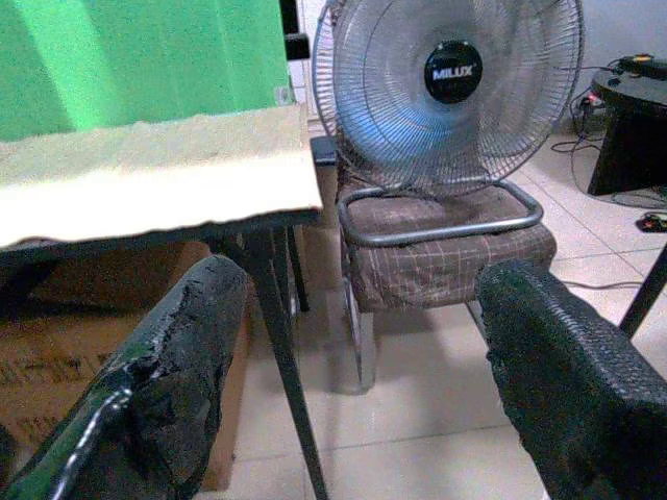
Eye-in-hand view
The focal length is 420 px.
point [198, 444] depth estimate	7.2 cm.
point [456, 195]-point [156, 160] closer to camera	Point [156, 160].
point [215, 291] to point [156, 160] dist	47.9 cm.
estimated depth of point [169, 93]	61.7 cm.
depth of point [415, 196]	92.8 cm.
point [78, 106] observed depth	62.1 cm.
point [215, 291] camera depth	8.4 cm.
